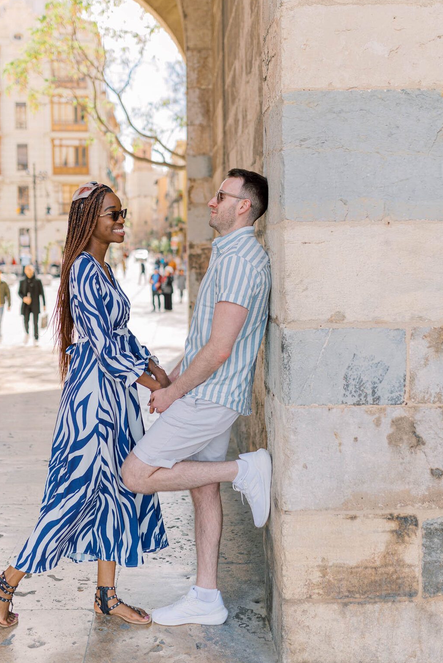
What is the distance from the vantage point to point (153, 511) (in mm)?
3381

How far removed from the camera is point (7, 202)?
56790 mm

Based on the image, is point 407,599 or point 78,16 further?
point 78,16

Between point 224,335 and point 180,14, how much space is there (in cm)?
747

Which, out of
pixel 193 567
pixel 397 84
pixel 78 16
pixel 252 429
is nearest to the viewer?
pixel 397 84

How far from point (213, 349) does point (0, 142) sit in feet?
189

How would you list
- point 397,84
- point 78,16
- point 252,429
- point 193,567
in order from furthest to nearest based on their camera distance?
point 78,16 > point 252,429 > point 193,567 > point 397,84

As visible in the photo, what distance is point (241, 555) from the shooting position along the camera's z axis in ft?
13.0

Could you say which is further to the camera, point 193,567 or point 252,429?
point 252,429

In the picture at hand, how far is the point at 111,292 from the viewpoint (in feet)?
10.4

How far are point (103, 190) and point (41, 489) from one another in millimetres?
2534

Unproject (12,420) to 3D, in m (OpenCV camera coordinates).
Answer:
(-2.00, 0.86, 7.25)

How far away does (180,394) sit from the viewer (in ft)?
9.82

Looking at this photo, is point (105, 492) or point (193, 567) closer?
point (105, 492)

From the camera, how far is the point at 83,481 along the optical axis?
3.14 meters

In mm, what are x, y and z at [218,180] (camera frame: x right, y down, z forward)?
(-33, -1405, 7101)

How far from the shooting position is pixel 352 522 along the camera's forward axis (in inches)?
112

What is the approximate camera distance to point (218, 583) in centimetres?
365

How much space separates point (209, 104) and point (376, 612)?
6.49 m

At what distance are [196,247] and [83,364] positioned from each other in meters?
5.51

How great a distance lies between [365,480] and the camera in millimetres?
2831

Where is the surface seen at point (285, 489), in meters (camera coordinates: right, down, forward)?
(0.24, 0.58, 2.82)

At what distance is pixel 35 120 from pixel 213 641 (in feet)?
188
